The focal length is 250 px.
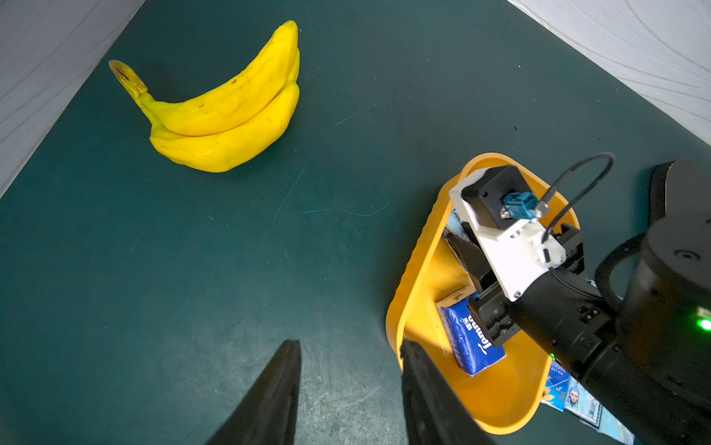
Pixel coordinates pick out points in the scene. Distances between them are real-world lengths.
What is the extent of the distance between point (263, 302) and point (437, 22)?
415 millimetres

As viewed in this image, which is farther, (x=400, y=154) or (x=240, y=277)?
(x=400, y=154)

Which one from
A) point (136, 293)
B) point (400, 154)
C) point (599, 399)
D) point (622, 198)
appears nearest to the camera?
point (599, 399)

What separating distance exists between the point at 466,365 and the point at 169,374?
0.984ft

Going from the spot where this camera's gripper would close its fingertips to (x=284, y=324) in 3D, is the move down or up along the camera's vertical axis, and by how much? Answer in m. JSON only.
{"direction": "down", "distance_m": 0.055}

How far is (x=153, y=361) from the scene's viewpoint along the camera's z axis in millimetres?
235

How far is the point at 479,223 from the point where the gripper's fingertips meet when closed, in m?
0.146

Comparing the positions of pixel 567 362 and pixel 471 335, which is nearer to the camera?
pixel 567 362

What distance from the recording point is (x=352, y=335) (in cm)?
27.4

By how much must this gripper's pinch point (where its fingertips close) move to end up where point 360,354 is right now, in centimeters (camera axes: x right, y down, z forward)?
(0.8, 9.0, 17.7)

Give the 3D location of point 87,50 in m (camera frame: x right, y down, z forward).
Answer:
(-0.275, -0.162, 0.257)

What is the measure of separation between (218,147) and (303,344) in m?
0.200

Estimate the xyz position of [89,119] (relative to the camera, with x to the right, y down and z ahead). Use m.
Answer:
(-0.266, -0.093, 0.251)

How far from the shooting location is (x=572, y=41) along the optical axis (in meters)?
0.407

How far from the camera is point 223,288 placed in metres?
0.255

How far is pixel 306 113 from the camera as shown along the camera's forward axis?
0.976 ft

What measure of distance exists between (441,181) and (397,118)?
0.311 ft

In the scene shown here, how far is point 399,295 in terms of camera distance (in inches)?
10.05

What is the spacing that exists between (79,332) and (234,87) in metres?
0.252

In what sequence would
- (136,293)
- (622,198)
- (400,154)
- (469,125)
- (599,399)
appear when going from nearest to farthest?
(599,399), (136,293), (400,154), (469,125), (622,198)

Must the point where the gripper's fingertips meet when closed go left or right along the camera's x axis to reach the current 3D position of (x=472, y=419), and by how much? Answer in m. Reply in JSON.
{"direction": "right", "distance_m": 0.030}

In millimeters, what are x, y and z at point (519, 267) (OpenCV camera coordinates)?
(130, 37, 194)

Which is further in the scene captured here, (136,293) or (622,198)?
(622,198)

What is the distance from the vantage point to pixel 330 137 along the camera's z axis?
30.0 centimetres

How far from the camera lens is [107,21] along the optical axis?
0.265m

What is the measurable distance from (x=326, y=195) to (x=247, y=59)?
0.177 metres

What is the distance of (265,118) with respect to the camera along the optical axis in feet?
0.776
